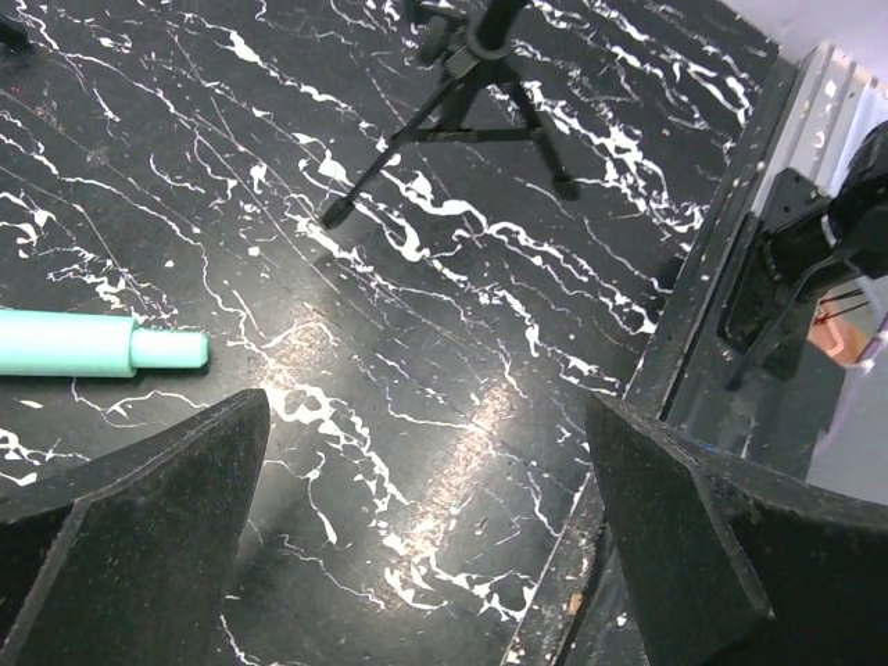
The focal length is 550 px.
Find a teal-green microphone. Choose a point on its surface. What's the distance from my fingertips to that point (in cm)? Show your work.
Where the fingertips would meet: pixel (426, 404), depth ≈ 14.9 cm
Teal-green microphone: pixel (42, 343), depth ≈ 26.2 cm
Ahead = object depth - fingertip depth = 26.2 - 14.9 = 11.3 cm
Right of the fingertips ≈ -18.9 cm
Down from the fingertips ≈ -1.5 cm
Distance = √(ahead² + right² + down²) = √(11.3² + (-18.9)² + (-1.5)²) = 22.1 cm
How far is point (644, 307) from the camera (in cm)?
40.5
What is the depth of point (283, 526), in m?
0.295
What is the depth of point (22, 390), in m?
0.281
